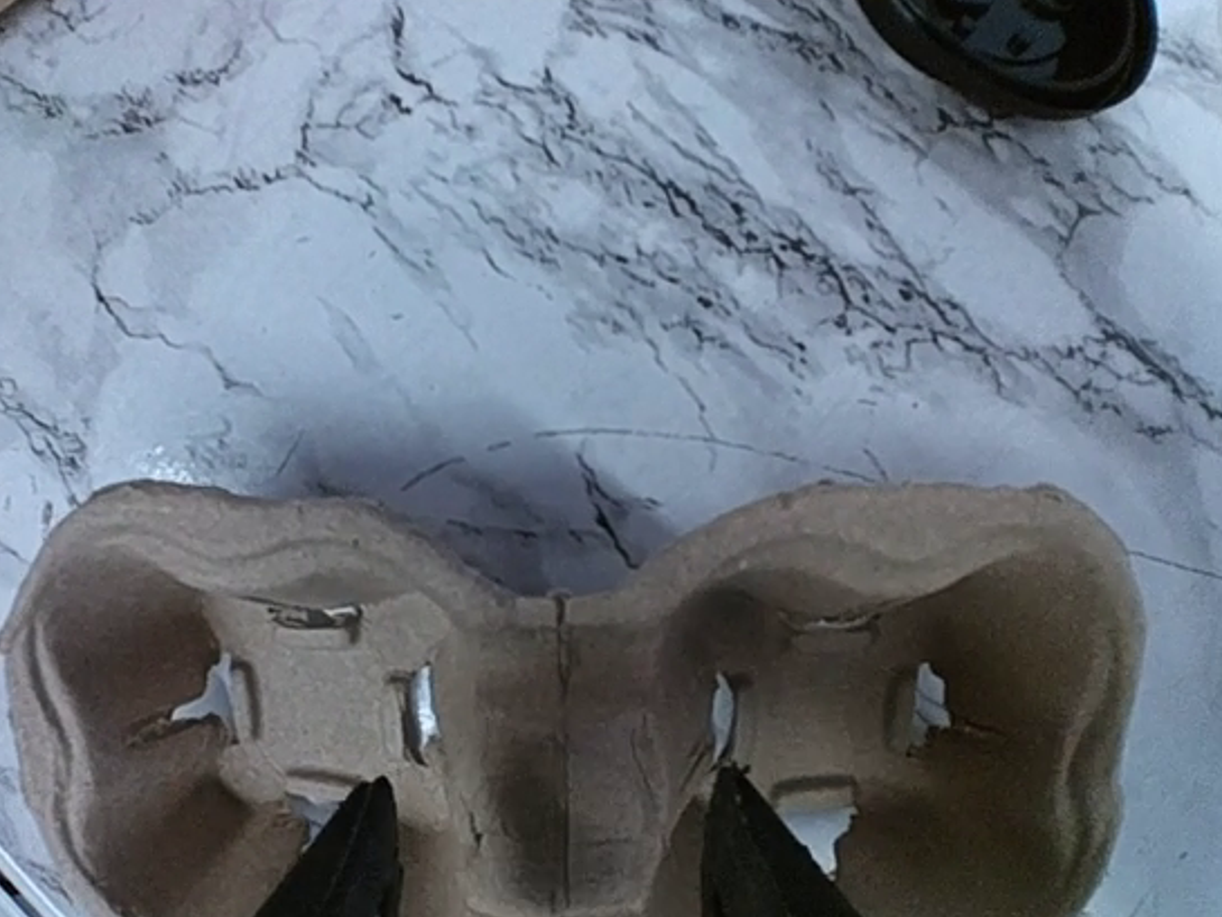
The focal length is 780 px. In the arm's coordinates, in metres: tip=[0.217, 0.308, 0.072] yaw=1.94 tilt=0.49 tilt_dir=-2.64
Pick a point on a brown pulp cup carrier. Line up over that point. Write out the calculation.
Brown pulp cup carrier: at (552, 797)
Spot straight below the gripper: (551, 814)
Error right in the picture ≈ 0.000 m
Error up in the picture ≈ 0.002 m
Picture right, in the arm's axes = (cos(yaw), sin(yaw)) = (cos(1.94), sin(1.94)) = (-0.361, 0.933)
Picture up, in the arm's axes = (-sin(yaw), cos(yaw)) = (-0.933, -0.361)
Move = error right × picture right + error up × picture up = 0.000 × (-0.361, 0.933) + 0.002 × (-0.933, -0.361) = (-0.002, -0.001) m
Goal = tip + move = (0.217, 0.308) + (-0.002, -0.001) = (0.215, 0.307) m
Distance to move = √((-0.002)² + (-0.001)²) = 0.002 m
Lined up before the move (within 0.02 m)? 0.002 < 0.02, so yes
